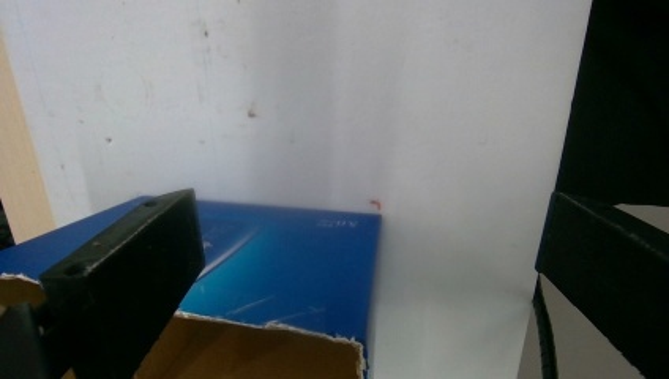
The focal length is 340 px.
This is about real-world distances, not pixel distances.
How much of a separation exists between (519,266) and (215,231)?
26.2cm

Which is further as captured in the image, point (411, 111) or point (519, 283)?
point (519, 283)

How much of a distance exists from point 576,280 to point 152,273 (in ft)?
0.32

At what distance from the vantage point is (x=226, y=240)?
0.25m

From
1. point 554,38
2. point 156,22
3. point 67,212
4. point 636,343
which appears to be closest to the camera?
point 636,343

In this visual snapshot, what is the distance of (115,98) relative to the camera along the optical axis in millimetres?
321

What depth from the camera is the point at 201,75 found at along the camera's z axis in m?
0.30

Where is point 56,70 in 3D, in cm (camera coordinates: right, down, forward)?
(-26.5, -11.3, 32.2)

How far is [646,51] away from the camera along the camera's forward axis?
1.043 ft

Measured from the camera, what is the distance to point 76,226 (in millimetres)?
271

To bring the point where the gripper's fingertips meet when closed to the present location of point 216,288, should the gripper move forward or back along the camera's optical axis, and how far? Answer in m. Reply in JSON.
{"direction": "forward", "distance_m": 0.079}

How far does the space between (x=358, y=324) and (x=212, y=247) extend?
0.12 m

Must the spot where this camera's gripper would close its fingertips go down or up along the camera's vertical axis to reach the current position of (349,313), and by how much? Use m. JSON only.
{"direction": "down", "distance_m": 0.056}

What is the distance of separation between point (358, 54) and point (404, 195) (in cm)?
12.3

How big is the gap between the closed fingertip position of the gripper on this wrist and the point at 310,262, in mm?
120

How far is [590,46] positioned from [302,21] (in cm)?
29.1

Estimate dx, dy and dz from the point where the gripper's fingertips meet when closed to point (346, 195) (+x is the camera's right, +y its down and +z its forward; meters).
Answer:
(0.001, -0.003, 0.197)

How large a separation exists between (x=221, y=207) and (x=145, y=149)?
0.10 m

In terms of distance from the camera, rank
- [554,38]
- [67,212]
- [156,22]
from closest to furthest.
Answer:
[554,38] → [156,22] → [67,212]

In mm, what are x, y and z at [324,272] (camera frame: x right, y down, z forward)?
(-7, 51, 213)

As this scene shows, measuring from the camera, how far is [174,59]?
300mm

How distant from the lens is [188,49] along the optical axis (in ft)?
0.97

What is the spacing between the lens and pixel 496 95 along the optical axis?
0.870 feet

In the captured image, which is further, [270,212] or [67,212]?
[67,212]

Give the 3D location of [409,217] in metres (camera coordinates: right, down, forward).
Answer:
(0.067, 0.024, 0.306)

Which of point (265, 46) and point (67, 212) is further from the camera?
point (67, 212)

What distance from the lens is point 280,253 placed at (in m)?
0.23
